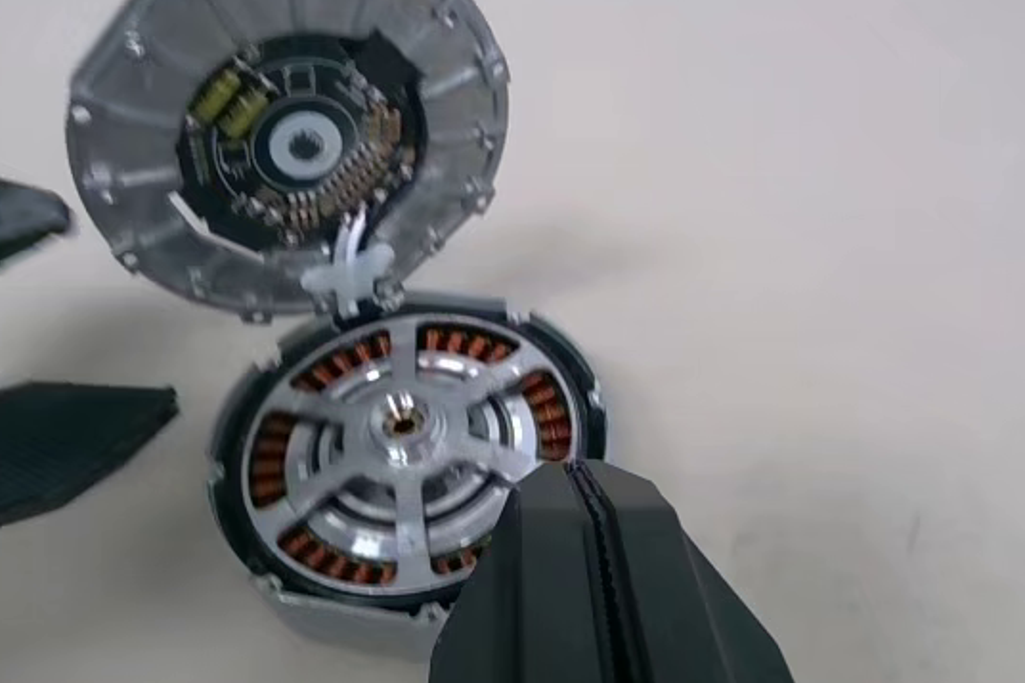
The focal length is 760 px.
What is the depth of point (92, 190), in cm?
14.9
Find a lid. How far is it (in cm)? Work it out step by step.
Pixel: (289, 111)
Opposite edges: (67, 132), (503, 132)
Size in pixels = 503 − 67 = 436 px
Physical size ≈ 9.1 cm
Distance from the camera = focal length × physical size / size in pixels = 760 × 9.1 / 436 = 15.9 cm
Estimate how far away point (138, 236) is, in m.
0.160
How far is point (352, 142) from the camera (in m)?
0.170
